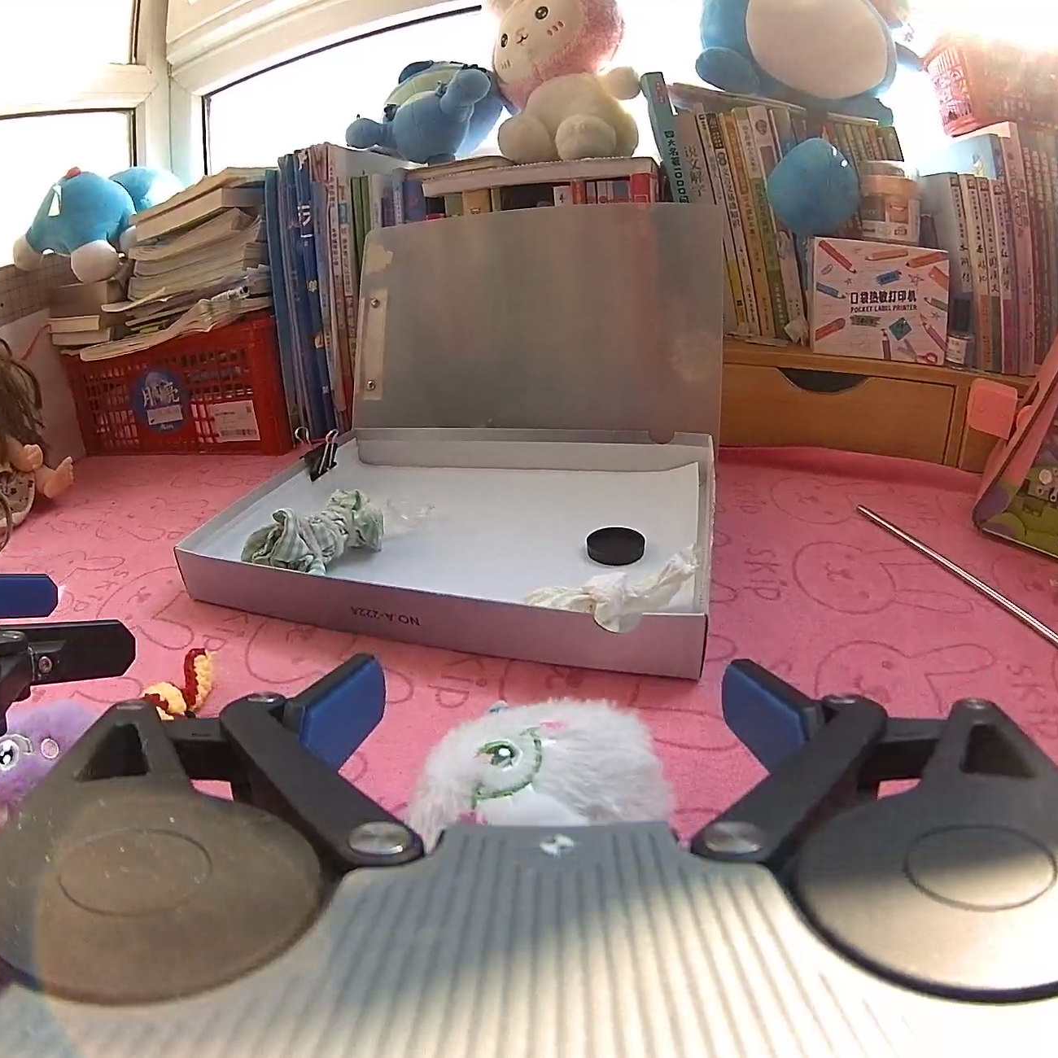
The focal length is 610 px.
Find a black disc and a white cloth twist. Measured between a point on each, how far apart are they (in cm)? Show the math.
Black disc: pixel (614, 543), depth ≈ 35.1 cm
White cloth twist: pixel (622, 593), depth ≈ 27.5 cm
Difference in the image plane ≈ 2.0 cm
Depth difference = 35.1 - 27.5 = 7.6 cm
Total distance = √(difference in the image plane² + depth difference²) = √(2.0² + 7.6²) = 7.9 cm
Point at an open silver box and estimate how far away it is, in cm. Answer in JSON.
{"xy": [435, 622], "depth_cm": 27.1}
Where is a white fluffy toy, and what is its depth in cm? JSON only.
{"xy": [541, 769], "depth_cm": 16.7}
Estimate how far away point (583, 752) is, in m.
0.175
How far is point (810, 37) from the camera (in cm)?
36.9
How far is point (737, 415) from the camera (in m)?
0.474
